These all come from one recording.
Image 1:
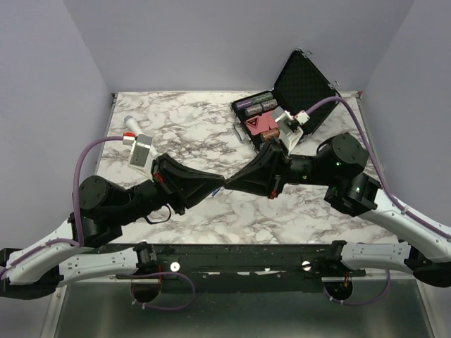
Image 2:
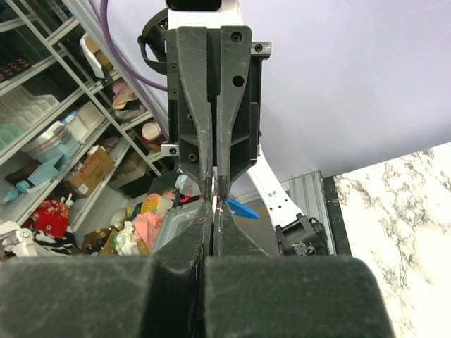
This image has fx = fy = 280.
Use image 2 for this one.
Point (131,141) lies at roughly 2.588m from the camera.
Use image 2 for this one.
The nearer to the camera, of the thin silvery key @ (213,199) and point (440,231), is the thin silvery key @ (213,199).
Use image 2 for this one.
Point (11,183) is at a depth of 1.997m.
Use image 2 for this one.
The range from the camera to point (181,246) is 0.086m.
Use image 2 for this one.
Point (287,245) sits 0.513m from the camera.
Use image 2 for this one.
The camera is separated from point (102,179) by 2.287m.
